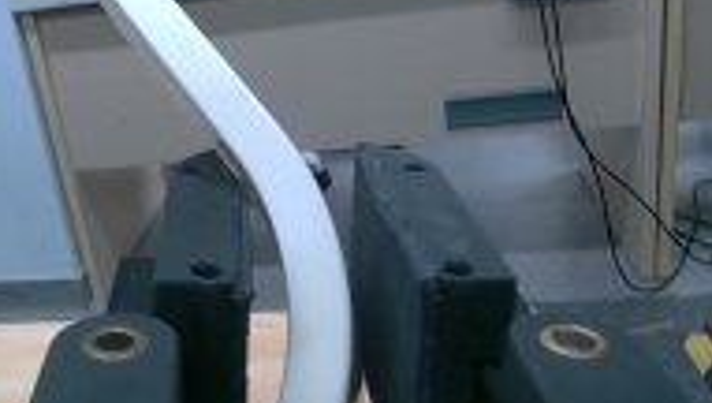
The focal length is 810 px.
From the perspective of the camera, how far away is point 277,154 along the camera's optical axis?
94mm

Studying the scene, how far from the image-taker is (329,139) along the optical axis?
1587 millimetres

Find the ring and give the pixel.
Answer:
(300, 330)

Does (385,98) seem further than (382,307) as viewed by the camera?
Yes

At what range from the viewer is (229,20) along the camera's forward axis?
1.484 metres

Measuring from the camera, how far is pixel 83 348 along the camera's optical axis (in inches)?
2.66

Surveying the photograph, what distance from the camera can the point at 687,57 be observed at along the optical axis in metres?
1.476

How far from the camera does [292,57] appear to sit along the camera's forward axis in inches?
59.62

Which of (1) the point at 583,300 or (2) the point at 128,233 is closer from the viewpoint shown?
(1) the point at 583,300

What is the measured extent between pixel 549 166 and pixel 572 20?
0.773 meters

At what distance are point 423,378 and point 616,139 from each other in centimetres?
157.5

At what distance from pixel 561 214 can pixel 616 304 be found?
375mm

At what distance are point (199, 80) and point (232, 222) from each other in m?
0.023

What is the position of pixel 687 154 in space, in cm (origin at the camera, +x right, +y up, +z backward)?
(81.6, 12.0, -217.1)

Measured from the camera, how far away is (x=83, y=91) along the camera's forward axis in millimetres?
1567

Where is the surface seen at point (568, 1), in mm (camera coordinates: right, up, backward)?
(356, 342, -1438)

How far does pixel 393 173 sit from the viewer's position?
0.098 metres

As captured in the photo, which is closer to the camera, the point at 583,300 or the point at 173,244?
the point at 173,244
